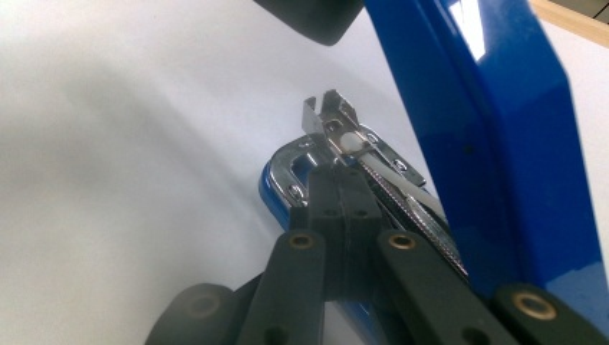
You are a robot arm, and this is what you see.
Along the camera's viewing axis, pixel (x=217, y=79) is 18.2 centimeters out.
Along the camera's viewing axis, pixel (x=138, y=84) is 17.7 centimeters out.
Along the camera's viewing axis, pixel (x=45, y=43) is 19.8 centimeters out.
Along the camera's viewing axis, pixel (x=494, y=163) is 6.4 centimeters out.
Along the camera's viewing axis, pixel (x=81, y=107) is 16.4 centimeters out.
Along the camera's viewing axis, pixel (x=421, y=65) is 6.8 centimeters out.
